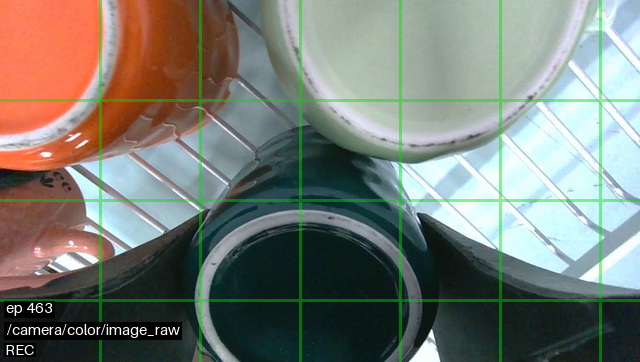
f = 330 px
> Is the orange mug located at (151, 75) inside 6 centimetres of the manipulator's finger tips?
No
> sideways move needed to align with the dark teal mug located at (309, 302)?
Maybe 0.2 centimetres left.
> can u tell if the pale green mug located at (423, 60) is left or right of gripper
The answer is right.
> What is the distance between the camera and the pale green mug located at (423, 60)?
7.8 centimetres, roughly.
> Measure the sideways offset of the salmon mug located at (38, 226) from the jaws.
13.0 centimetres left.
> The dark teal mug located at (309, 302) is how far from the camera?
9.3 centimetres.
